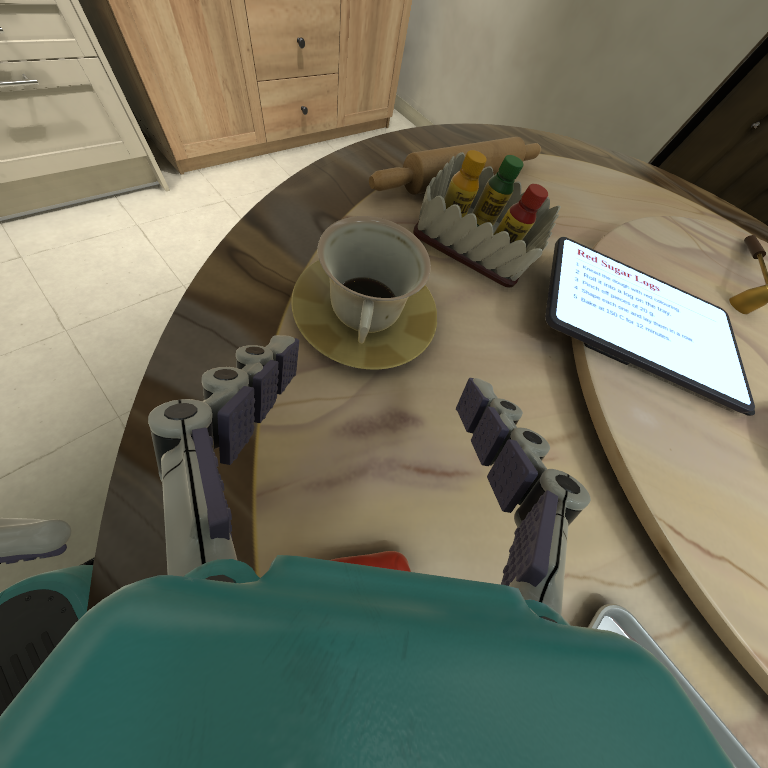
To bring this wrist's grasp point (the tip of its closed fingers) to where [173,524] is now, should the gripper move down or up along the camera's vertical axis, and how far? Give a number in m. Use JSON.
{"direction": "down", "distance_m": 0.031}

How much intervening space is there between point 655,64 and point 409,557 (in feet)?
6.897

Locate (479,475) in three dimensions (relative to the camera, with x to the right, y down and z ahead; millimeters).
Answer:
(88, 84, 253)

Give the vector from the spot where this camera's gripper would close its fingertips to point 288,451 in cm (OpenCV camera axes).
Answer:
(-7.9, 5.7, 8.0)

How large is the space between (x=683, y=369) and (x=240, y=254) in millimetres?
499

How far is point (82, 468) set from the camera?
0.816 m

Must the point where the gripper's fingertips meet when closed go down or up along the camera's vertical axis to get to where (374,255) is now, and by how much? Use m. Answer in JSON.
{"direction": "up", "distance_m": 0.128}

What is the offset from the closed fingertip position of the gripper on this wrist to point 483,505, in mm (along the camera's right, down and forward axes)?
(88, 107, 93)

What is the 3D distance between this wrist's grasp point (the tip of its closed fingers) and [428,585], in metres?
0.109

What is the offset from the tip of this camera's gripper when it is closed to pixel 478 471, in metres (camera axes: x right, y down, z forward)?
(0.088, 0.081, 0.105)

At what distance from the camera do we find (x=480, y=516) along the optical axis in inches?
9.37

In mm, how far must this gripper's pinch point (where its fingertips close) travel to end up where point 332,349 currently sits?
126

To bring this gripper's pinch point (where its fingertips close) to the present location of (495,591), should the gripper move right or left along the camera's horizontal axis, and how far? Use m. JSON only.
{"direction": "right", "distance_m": 0.020}

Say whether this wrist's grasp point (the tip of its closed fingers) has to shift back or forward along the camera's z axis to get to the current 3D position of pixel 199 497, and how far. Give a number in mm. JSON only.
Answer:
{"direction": "back", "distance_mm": 90}

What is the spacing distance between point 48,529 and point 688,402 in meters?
0.498

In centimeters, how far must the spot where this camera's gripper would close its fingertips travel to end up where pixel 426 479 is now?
13.1

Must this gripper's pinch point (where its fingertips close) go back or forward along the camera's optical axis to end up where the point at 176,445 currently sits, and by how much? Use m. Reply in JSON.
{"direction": "back", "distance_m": 0.073}

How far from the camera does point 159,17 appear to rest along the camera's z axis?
3.264 feet

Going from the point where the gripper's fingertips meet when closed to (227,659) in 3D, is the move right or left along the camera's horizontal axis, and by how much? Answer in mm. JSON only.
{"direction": "left", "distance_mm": 16}

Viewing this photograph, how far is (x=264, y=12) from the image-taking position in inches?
45.21
